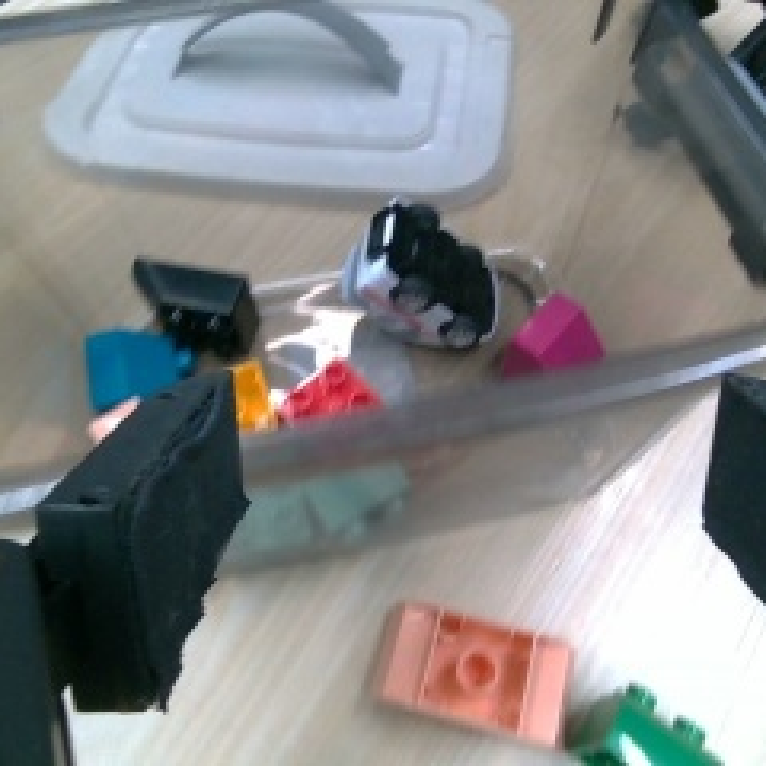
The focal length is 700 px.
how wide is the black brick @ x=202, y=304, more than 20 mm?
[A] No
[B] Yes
B

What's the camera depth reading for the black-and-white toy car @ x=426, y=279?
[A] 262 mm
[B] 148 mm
A

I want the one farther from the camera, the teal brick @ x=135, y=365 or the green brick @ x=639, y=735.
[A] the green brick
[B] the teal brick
B

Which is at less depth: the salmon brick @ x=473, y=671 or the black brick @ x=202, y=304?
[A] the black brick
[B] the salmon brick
B

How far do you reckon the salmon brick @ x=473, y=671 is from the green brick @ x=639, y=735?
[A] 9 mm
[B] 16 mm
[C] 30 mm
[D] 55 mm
D

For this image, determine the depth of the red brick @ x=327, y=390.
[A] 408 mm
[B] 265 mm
B

